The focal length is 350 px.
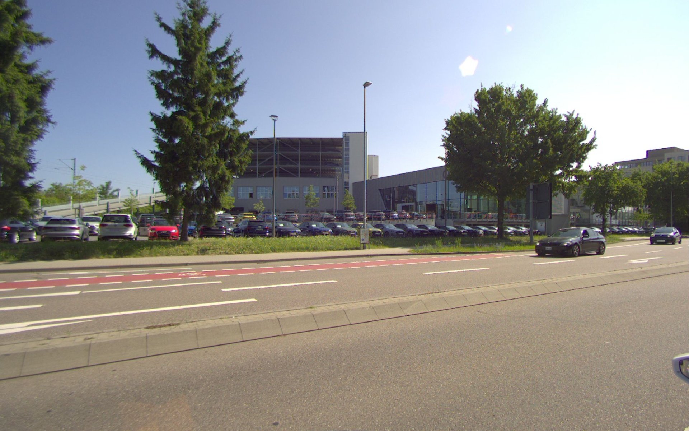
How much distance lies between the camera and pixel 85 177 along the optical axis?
109ft

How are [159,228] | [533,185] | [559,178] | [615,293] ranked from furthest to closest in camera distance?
1. [559,178]
2. [533,185]
3. [159,228]
4. [615,293]

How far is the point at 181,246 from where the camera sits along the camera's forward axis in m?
17.5

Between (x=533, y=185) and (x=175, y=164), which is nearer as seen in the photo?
(x=175, y=164)

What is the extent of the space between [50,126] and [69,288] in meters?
13.2

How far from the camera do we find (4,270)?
11.8 meters

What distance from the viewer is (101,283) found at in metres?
8.64

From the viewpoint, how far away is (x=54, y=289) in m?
7.82

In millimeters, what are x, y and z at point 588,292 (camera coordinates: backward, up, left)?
(-7290, -1483, -4978)

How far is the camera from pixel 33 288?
7.98 m

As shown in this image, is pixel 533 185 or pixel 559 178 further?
pixel 559 178

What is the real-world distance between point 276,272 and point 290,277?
1445 millimetres

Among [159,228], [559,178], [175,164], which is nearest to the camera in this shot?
[175,164]

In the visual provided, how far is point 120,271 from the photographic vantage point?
11474 mm

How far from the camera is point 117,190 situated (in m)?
65.6

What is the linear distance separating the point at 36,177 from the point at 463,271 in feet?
57.9

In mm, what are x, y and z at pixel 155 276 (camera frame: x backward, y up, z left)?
(-10050, -1602, 5447)

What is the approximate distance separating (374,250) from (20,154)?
54.5 ft

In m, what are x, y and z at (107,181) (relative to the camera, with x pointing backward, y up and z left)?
(-75.77, 7.46, 51.30)

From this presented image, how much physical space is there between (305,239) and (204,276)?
40.2 ft

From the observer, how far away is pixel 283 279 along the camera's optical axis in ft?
29.7

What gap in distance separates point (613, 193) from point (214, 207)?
45.7 m

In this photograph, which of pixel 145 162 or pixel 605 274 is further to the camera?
pixel 145 162
